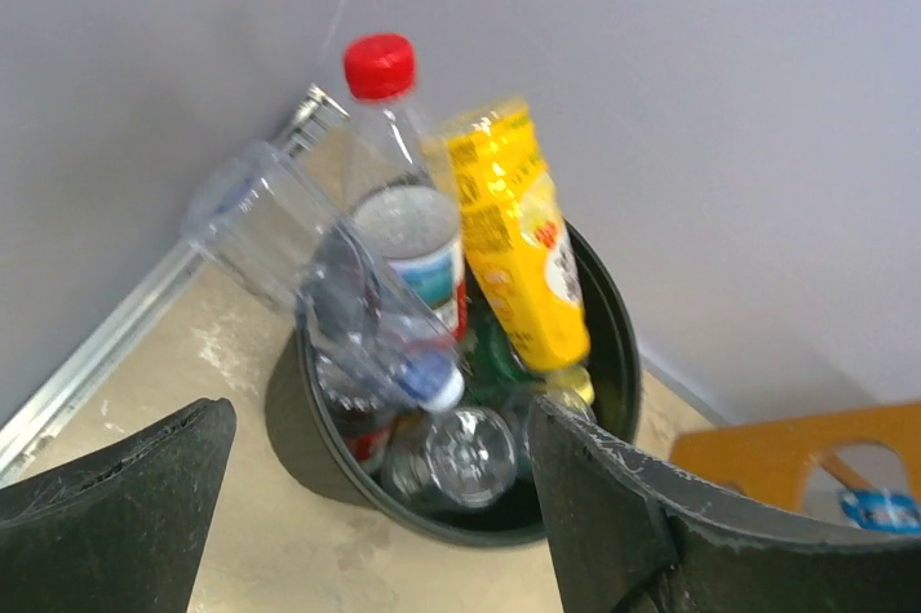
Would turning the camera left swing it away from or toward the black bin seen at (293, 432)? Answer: toward
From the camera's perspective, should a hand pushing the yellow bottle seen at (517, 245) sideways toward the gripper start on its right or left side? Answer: right
